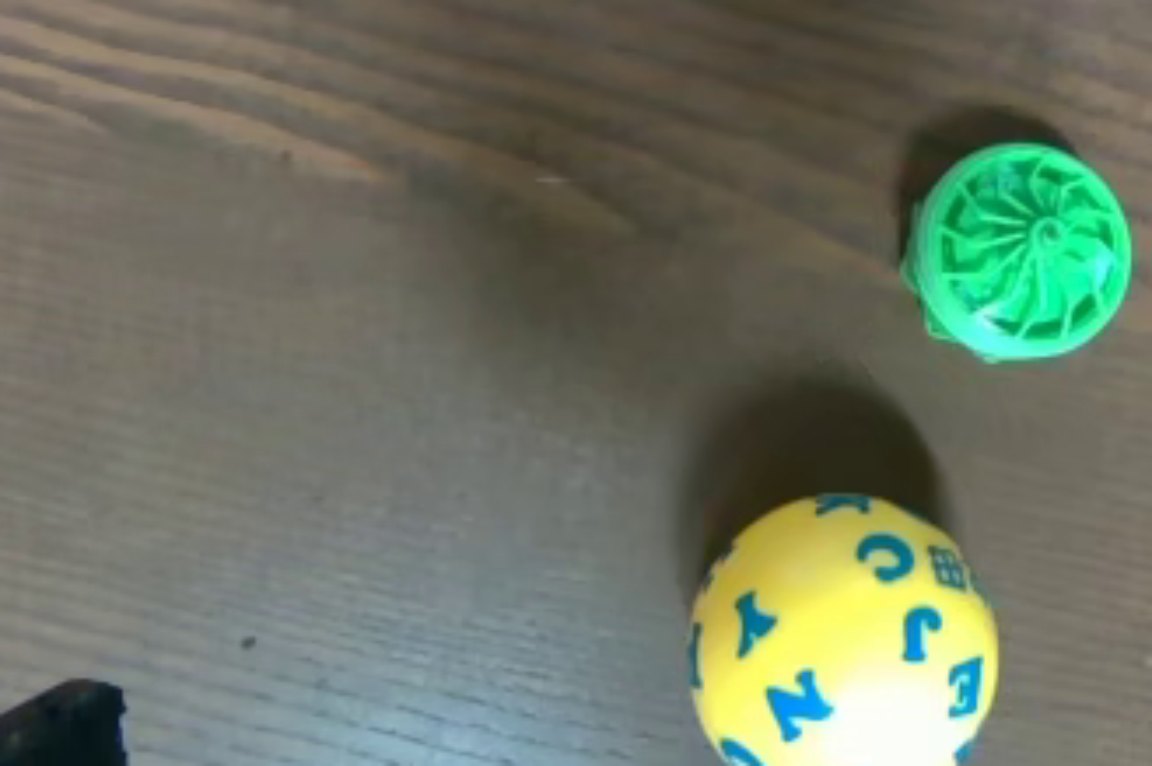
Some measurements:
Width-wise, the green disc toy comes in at 5 centimeters.
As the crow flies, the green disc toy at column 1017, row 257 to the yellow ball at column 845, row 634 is 10 centimeters.
